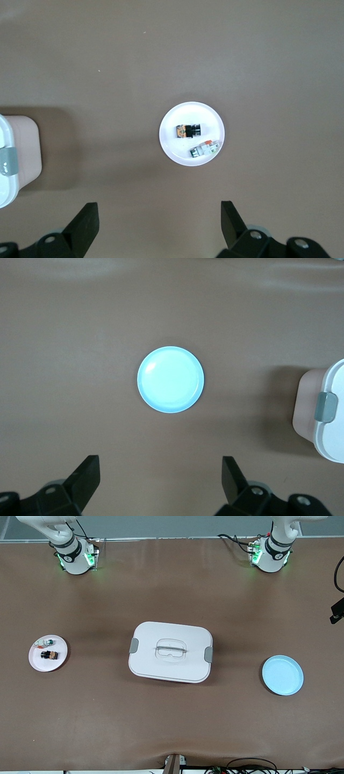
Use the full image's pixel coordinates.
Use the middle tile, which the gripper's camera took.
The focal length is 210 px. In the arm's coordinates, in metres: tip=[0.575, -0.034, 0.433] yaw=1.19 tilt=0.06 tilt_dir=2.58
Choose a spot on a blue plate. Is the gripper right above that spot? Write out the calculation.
Blue plate: at (170, 379)
Spot straight below the gripper: (168, 406)
Error right in the image ~ 0.006 m
Error up in the image ~ 0.077 m
Image right, in the arm's axes = (cos(yaw), sin(yaw)) = (cos(1.19), sin(1.19)) = (0.372, 0.928)
Image up, in the arm's axes = (-sin(yaw), cos(yaw)) = (-0.928, 0.372)
Move = error right * image right + error up * image up = 0.006 * (0.372, 0.928) + 0.077 * (-0.928, 0.372) = (-0.069, 0.034) m
New position = tip + move = (0.575, -0.034) + (-0.069, 0.034) = (0.506, 0.000) m
Distance to move = sqrt((-0.069)**2 + 0.034**2) = 0.077 m
Lined up (within 0.02 m)? 0.077 >= 0.02, so no
